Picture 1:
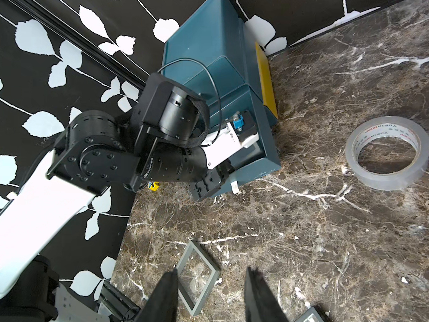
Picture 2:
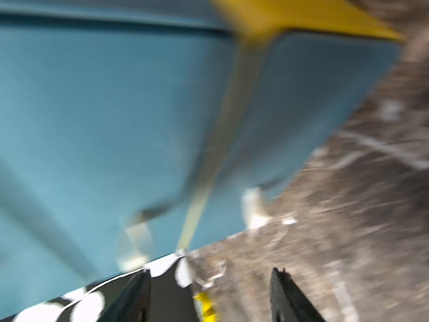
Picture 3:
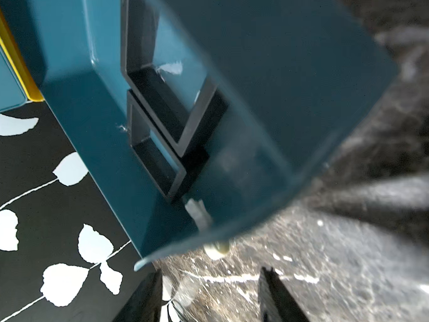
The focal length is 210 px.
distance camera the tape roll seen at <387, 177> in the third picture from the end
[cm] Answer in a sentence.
In camera coordinates, the tape roll seen at <387, 177> in the third picture from the end has a depth of 30.6 centimetres.

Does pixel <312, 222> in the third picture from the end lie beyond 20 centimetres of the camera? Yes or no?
Yes

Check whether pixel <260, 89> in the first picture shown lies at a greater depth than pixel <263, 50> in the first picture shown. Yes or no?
No

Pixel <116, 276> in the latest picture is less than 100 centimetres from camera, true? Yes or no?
Yes

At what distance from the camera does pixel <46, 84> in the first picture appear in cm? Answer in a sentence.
Relative to the camera, pixel <46, 84> in the first picture sits at a depth of 65.9 centimetres.

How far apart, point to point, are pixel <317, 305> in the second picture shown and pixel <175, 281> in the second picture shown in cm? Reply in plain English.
Straight-line distance, pixel <317, 305> in the second picture shown to pixel <175, 281> in the second picture shown: 49.1 centimetres.

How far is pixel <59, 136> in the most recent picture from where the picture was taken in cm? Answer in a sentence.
The camera is separated from pixel <59, 136> in the most recent picture by 56.2 centimetres.

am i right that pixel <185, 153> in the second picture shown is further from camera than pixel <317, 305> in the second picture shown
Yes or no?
No

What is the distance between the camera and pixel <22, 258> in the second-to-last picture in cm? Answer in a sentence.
Pixel <22, 258> in the second-to-last picture lies at roughly 9.3 centimetres from the camera.

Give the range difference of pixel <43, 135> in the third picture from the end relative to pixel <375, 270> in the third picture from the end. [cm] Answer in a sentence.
Behind pixel <375, 270> in the third picture from the end, at a greater camera distance, sits pixel <43, 135> in the third picture from the end, by 33.5 centimetres.

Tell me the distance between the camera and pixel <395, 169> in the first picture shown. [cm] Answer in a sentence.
From where the picture was taken, pixel <395, 169> in the first picture shown is about 33.9 centimetres away.

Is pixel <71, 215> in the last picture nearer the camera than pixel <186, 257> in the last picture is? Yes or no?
No

